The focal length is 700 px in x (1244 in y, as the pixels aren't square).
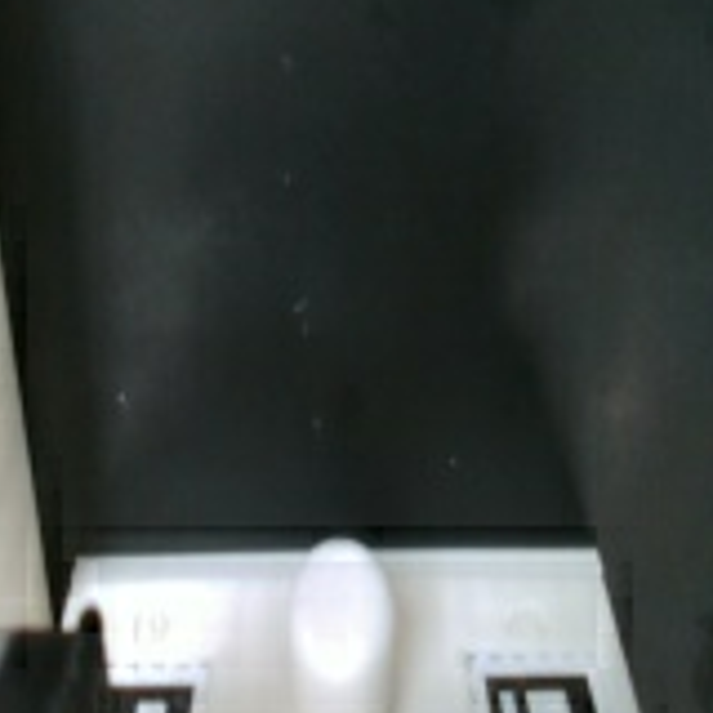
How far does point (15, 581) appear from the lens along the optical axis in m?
0.138

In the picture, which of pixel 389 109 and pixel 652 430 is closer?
pixel 389 109

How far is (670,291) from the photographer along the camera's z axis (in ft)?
0.451

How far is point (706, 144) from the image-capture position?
0.129 meters

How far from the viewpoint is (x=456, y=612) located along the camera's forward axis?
149 millimetres

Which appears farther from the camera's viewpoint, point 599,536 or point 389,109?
point 599,536

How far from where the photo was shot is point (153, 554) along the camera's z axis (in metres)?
0.153

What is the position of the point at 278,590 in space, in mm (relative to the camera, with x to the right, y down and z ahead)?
(-16, 28, 149)

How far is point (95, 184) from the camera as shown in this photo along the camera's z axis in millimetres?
127

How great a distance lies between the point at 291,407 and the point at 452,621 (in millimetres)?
42

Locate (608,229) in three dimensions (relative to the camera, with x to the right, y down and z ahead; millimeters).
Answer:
(48, -14, 133)

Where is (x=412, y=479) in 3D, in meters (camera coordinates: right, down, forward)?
(0.012, 0.015, 0.149)

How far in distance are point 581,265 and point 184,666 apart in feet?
0.276

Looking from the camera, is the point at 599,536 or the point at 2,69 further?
the point at 599,536

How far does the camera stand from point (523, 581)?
0.500 ft

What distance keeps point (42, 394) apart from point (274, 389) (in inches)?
1.80

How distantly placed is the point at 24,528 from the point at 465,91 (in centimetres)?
9.8

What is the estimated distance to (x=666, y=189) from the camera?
0.430 feet

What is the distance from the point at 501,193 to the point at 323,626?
0.181 feet

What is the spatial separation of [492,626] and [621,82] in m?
0.066

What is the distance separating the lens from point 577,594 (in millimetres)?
151
